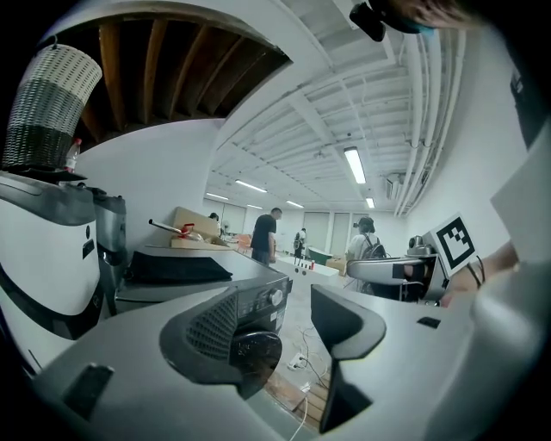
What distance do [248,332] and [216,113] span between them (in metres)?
2.270

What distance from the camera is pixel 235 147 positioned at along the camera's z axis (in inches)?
96.47

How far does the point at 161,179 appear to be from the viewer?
1173 mm

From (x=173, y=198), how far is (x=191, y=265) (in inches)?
52.73

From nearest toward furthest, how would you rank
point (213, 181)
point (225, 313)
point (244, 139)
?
point (225, 313), point (244, 139), point (213, 181)

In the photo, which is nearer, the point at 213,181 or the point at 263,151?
the point at 263,151

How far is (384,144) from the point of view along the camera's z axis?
154.6 centimetres

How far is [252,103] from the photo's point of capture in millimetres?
1180

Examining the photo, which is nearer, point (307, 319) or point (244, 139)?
point (307, 319)

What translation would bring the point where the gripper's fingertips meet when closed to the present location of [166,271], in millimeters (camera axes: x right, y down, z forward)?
(-360, 107, 223)

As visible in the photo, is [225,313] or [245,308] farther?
[245,308]

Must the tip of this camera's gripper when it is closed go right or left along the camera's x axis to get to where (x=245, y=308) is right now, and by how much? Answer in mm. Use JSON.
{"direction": "left", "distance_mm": 105}

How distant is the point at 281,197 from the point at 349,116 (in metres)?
4.334

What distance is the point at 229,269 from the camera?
1.746ft

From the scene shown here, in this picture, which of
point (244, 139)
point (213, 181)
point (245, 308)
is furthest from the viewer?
point (213, 181)

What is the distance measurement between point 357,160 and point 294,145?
117.2cm

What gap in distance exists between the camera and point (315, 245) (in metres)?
5.572

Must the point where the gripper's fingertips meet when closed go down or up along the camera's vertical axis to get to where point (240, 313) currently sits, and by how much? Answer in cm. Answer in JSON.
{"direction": "down", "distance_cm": 23.7}

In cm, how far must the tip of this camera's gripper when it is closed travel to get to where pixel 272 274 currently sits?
48.4

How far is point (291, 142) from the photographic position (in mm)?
2173

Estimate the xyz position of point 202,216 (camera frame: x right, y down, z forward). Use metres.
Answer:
(-0.950, -0.071, 1.570)

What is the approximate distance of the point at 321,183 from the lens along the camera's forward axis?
367.9 cm

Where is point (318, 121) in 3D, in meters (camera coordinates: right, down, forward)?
(0.582, -1.346, 1.445)

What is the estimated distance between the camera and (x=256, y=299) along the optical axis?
406 millimetres

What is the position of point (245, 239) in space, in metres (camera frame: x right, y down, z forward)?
(-1.257, 0.720, 5.388)

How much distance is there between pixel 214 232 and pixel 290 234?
449.0cm

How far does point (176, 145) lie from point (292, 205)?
505.5 centimetres
